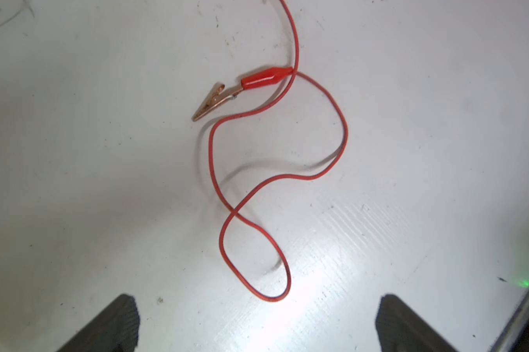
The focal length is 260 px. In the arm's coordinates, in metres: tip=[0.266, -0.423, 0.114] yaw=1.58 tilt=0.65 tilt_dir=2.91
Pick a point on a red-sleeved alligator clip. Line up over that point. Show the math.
Red-sleeved alligator clip: at (265, 77)
Going straight down, the gripper lands at: (231, 259)
Error right in the picture ≈ 0.023 m
Error up in the picture ≈ 0.129 m
Picture right, in the arm's axes = (cos(yaw), sin(yaw)) = (cos(1.58), sin(1.58)) = (-0.009, 1.000)
Picture up, in the arm's axes = (-sin(yaw), cos(yaw)) = (-1.000, -0.009)
Move = error right × picture right + error up × picture up = 0.023 × (-0.009, 1.000) + 0.129 × (-1.000, -0.009) = (-0.129, 0.022) m
Goal = tip + move = (0.266, -0.423) + (-0.129, 0.022) = (0.137, -0.401) m
Length of the move = √((-0.129)² + 0.022²) = 0.131 m
Lined up before moving (within 0.02 m)? 0.131 ≥ 0.02, so no
